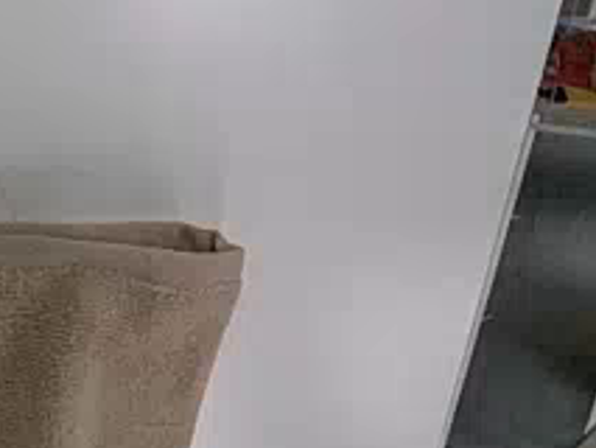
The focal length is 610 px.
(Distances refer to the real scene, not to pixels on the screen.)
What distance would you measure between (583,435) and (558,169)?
387.2cm

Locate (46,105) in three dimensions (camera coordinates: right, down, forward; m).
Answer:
(-0.101, -0.048, 0.232)

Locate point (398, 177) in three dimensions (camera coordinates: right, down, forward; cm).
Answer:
(6.5, -3.1, 43.0)

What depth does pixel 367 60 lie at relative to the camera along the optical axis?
36.6 centimetres

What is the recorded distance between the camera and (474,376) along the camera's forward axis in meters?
3.365

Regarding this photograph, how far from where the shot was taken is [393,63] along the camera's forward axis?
1.266 ft

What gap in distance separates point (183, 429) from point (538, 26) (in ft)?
1.405

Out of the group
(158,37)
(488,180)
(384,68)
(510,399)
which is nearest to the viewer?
(158,37)

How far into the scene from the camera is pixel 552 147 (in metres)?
3.266

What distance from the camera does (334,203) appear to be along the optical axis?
0.380 metres

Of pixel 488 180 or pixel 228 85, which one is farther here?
pixel 488 180

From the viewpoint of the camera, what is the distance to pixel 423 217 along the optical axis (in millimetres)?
473

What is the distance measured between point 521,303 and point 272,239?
351.0 centimetres

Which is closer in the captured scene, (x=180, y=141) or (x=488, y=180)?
(x=180, y=141)

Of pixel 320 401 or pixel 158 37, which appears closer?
pixel 158 37

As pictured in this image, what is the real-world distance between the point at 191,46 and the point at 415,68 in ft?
0.595

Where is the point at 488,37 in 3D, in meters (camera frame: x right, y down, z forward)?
(0.134, -0.134, 0.473)

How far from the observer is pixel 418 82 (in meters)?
0.415

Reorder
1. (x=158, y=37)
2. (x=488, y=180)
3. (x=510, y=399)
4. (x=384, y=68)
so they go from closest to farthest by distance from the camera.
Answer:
1. (x=158, y=37)
2. (x=384, y=68)
3. (x=488, y=180)
4. (x=510, y=399)

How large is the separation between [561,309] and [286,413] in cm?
424.8

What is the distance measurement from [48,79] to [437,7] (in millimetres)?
267

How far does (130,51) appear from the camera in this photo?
25.2cm

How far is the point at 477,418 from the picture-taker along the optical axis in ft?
11.785
